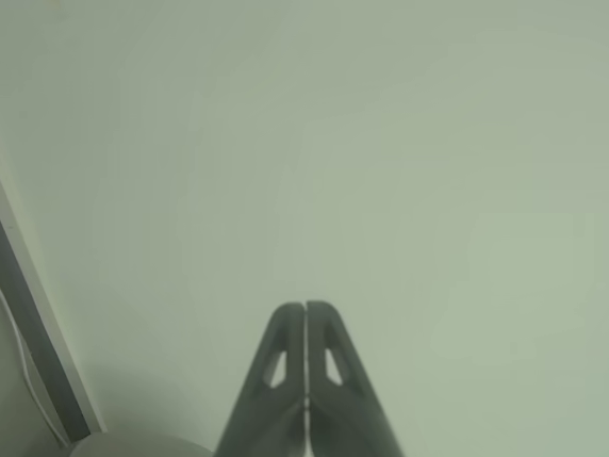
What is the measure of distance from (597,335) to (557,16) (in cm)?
46.5

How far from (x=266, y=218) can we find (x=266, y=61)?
20.4 centimetres

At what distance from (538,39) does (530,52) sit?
15 mm

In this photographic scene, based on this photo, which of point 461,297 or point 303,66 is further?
point 461,297

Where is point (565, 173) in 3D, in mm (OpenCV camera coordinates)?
(334, -71, 659)

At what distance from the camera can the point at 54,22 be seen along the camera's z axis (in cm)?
62.8

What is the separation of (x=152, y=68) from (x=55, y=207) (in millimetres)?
250

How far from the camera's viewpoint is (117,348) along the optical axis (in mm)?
845

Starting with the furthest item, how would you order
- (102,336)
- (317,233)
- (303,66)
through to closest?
(102,336) > (317,233) > (303,66)

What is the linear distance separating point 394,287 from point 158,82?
0.418m

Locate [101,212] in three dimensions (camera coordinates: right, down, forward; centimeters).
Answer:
(-28.2, -2.2, 73.4)

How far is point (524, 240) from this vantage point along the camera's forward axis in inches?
27.72

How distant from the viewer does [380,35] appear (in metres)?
0.607

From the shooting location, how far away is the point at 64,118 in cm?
67.9

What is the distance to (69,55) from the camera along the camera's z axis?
0.644 m

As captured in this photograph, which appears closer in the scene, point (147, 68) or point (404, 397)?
point (147, 68)

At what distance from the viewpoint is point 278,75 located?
2.081 ft

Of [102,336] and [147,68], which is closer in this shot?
[147,68]

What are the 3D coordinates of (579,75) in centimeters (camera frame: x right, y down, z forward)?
(32.1, -17.8, 60.8)

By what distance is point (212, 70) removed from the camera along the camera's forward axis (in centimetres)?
63.8

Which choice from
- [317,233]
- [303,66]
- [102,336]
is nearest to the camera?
[303,66]

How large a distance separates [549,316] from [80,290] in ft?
2.336

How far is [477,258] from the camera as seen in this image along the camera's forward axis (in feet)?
2.366
